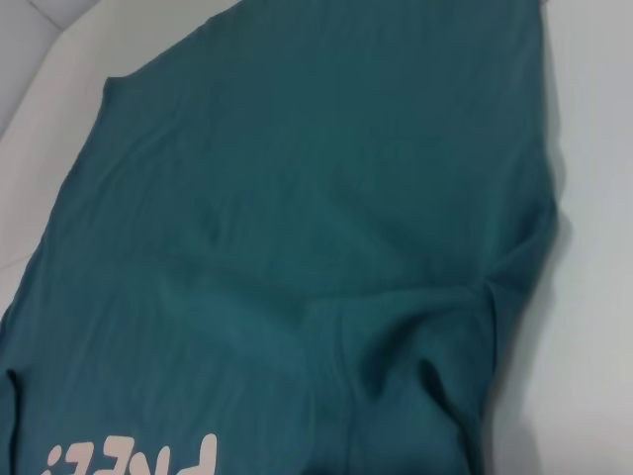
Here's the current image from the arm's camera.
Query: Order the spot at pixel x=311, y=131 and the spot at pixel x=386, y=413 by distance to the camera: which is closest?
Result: the spot at pixel x=386, y=413
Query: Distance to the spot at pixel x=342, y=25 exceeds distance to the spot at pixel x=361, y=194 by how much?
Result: 12.7 cm
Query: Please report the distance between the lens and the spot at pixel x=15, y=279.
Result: 65.5 cm
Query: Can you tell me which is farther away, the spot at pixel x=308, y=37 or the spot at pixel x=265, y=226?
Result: the spot at pixel x=308, y=37
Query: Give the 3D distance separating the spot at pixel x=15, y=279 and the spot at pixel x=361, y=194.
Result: 47.6 cm
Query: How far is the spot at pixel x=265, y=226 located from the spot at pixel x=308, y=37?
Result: 19.3 cm
